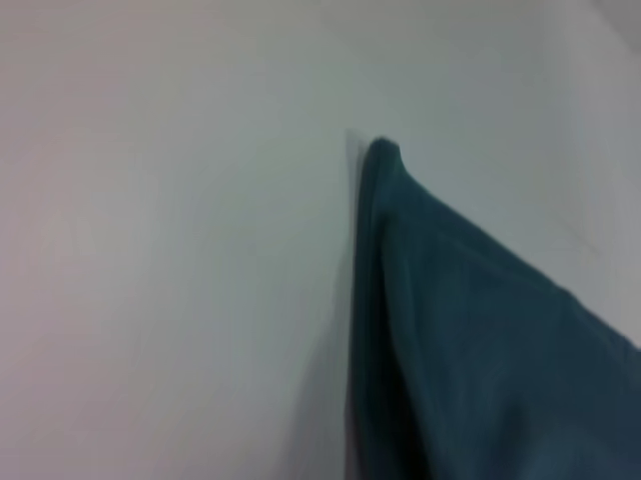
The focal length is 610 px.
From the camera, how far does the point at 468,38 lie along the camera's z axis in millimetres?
496

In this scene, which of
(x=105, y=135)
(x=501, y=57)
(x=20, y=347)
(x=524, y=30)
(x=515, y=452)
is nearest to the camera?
(x=20, y=347)

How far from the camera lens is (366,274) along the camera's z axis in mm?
273

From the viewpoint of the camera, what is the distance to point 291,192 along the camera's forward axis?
0.870 feet

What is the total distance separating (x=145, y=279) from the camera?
196 millimetres

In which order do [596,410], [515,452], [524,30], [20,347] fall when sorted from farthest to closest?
[524,30], [596,410], [515,452], [20,347]

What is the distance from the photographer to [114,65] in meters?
0.226

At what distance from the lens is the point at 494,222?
1.263 feet

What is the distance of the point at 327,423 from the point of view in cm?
22.3

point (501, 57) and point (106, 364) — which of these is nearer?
point (106, 364)

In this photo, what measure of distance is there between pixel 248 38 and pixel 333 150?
6.6 cm

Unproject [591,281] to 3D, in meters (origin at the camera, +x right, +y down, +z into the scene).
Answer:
(0.205, 0.028, 0.455)

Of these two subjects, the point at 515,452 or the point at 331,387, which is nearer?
the point at 331,387

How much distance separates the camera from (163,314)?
0.195 m

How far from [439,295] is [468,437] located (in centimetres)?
6.7

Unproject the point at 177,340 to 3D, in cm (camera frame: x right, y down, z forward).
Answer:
(-4.3, 3.1, 19.5)

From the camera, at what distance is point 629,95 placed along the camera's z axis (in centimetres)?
82.8

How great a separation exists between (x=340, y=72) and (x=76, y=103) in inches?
6.56

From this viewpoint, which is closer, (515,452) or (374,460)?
(374,460)

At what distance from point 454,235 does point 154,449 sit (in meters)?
0.215

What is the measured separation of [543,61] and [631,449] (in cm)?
39.1

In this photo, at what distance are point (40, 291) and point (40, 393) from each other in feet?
0.093

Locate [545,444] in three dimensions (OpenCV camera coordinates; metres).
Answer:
(0.116, 0.101, 0.308)
